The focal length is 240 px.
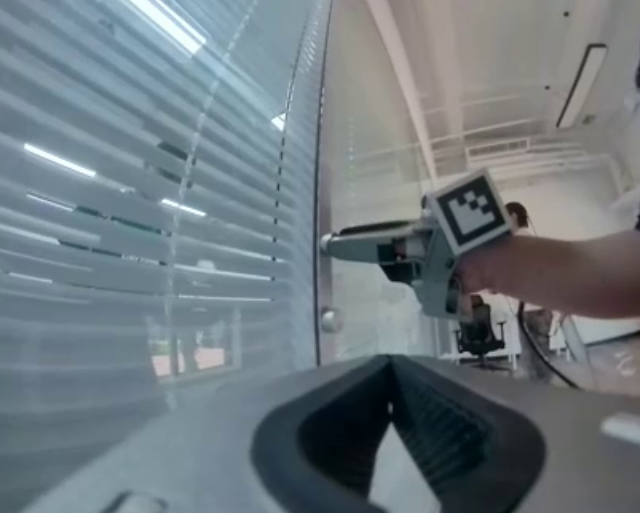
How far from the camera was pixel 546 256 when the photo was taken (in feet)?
0.556

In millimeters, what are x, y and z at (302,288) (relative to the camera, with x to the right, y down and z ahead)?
(-21, 38, 289)

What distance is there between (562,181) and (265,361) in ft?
12.372

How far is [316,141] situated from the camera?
13.24 inches

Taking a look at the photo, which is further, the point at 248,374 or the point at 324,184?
the point at 324,184

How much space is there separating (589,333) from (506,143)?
8.587 ft

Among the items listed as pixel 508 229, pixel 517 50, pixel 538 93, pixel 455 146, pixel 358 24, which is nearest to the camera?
pixel 508 229

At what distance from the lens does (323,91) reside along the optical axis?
0.358 meters

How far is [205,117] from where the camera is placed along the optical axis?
0.205 meters

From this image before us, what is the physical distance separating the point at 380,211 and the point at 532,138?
3.049 m

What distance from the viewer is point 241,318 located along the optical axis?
0.224m

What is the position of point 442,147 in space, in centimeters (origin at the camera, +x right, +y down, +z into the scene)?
(155.1, -142.2, 265.9)

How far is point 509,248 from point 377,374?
0.645 ft

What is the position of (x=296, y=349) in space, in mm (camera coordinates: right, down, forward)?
(-29, 104, 271)

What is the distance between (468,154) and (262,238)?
312.3cm

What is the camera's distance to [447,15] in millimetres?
1200

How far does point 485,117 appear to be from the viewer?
2103mm

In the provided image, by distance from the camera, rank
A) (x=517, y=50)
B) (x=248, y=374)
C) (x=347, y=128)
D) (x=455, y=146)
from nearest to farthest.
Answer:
(x=248, y=374), (x=347, y=128), (x=517, y=50), (x=455, y=146)

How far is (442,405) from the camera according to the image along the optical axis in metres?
0.063

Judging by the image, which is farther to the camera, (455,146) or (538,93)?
(455,146)

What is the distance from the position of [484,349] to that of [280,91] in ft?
8.869

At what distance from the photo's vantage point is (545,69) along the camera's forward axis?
1.281 meters

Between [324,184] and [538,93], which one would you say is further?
[538,93]
